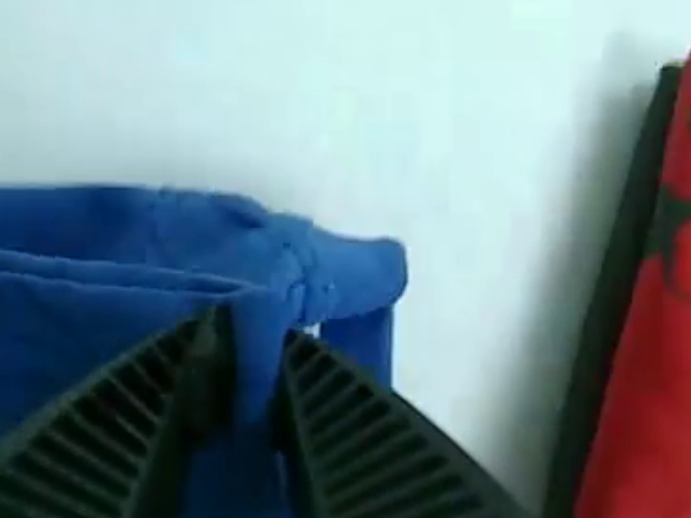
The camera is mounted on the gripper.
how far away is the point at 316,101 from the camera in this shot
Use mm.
The camera is 212 millimetres from the point at 316,101.

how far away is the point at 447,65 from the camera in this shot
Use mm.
The camera is 217 millimetres from the point at 447,65.

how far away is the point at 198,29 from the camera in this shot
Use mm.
The camera is 213 millimetres from the point at 198,29.

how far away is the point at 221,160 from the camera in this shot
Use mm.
The camera is 206 millimetres from the point at 221,160.

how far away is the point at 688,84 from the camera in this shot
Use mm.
The camera is 201 millimetres from the point at 688,84.

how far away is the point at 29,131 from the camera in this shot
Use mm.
The camera is 203 millimetres from the point at 29,131.

